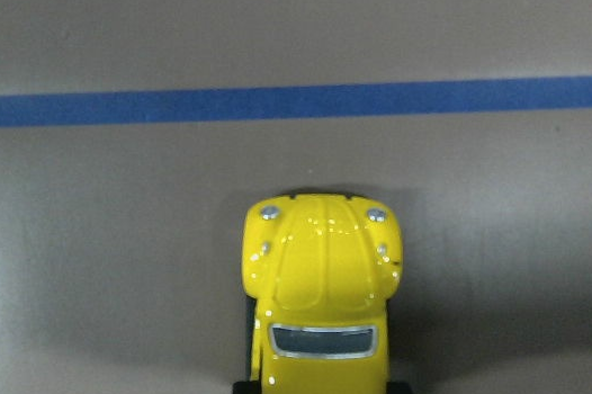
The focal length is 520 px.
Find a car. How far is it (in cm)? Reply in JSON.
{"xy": [322, 311], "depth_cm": 14.4}
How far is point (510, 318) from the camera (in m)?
0.179
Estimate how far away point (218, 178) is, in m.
0.172
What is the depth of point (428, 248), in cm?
17.6
